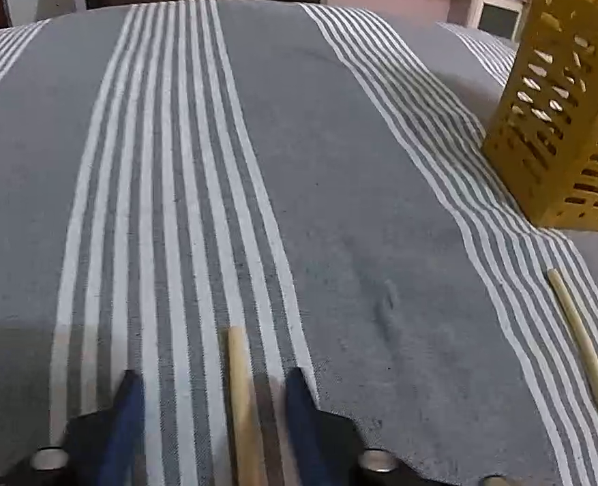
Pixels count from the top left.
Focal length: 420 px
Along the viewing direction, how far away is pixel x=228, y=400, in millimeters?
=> ~122mm.
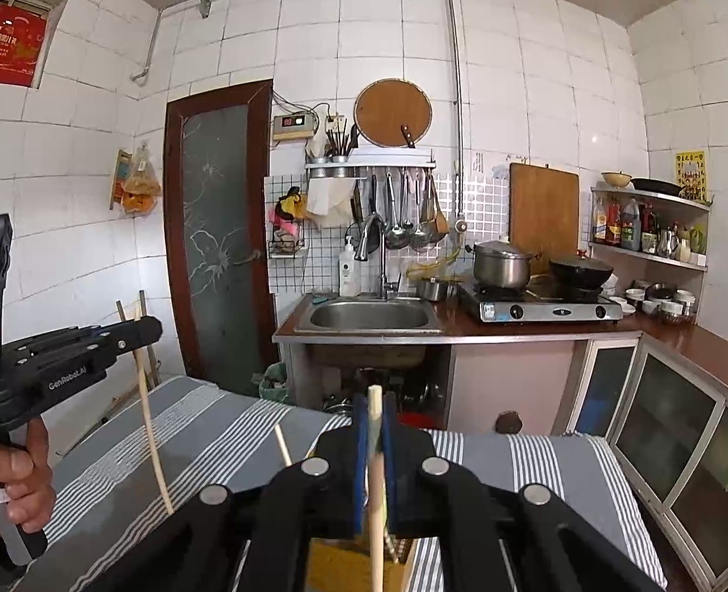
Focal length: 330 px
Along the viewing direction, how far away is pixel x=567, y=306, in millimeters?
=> ~1097mm.
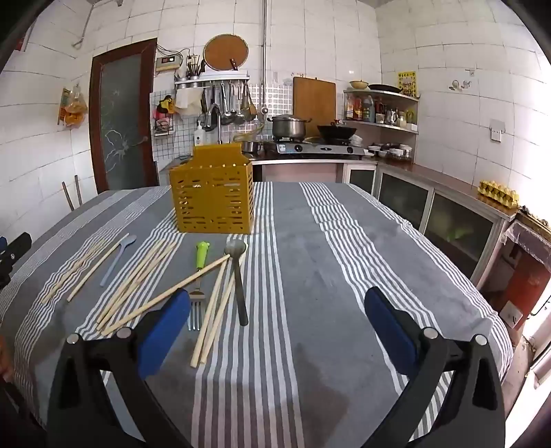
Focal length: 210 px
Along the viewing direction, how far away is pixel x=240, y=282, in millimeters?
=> ~259mm.
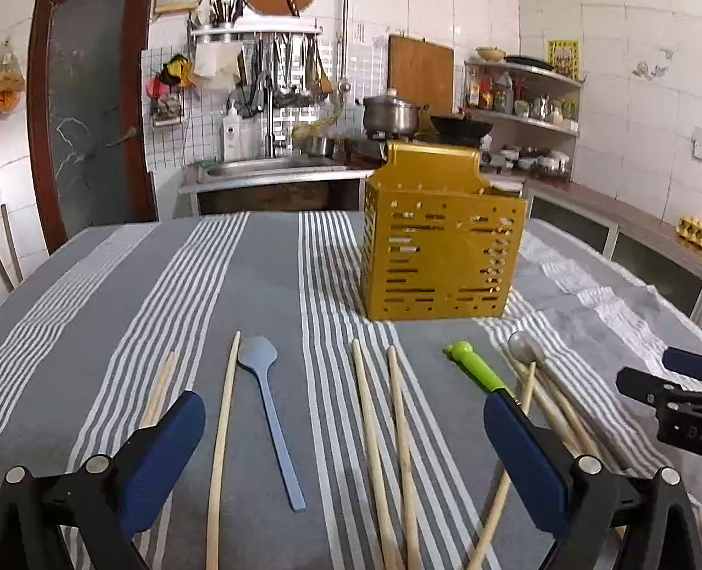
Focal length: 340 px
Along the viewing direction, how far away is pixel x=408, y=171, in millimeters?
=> ~333mm.
